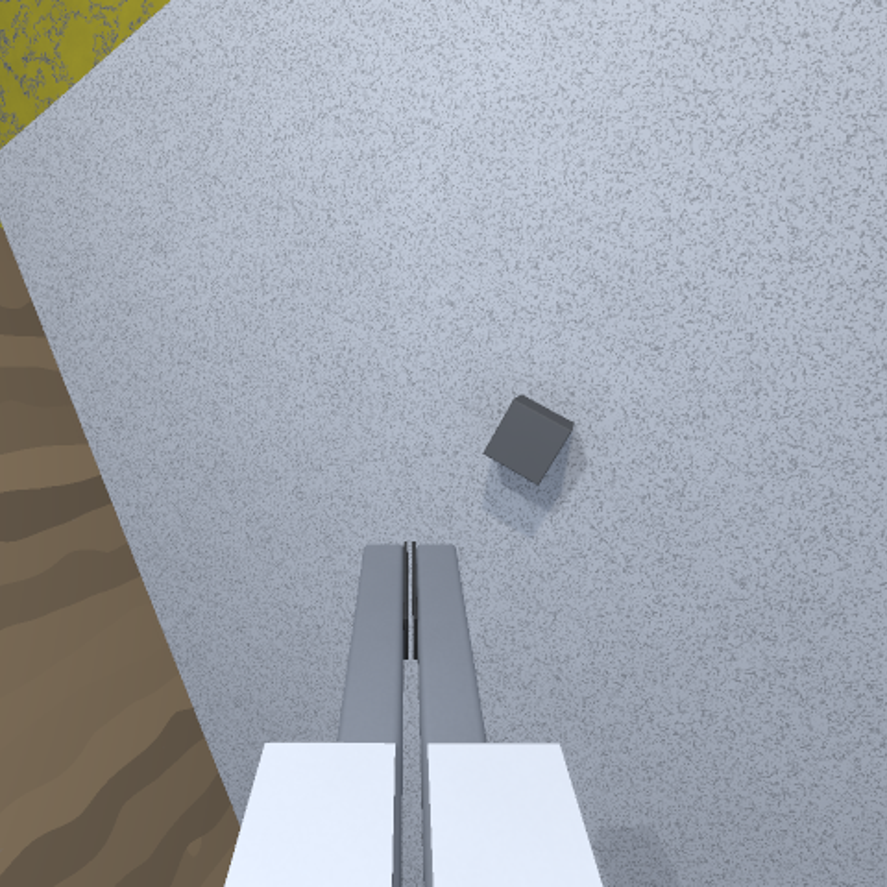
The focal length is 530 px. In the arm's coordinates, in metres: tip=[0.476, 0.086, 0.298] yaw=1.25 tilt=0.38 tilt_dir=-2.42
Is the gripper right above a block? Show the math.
Block: at (529, 438)
Going straight down, the gripper lands at: (514, 439)
Gap right in the picture: about 0.008 m
Gap up in the picture: about 0.001 m
Picture right, in the arm's axes = (cos(yaw), sin(yaw)) = (cos(1.25), sin(1.25)) = (0.315, 0.949)
Picture up, in the arm's axes = (-sin(yaw), cos(yaw)) = (-0.949, 0.315)
Move = gap right * picture right + gap up * picture up = 0.008 * (0.315, 0.949) + 0.001 * (-0.949, 0.315) = (0.002, 0.008) m
New position = tip + move = (0.476, 0.086) + (0.002, 0.008) = (0.478, 0.094) m
Length of the move = sqrt(0.002^2 + 0.008^2) = 0.008 m
Lined up (within 0.02 m)? 0.008 < 0.02, so yes
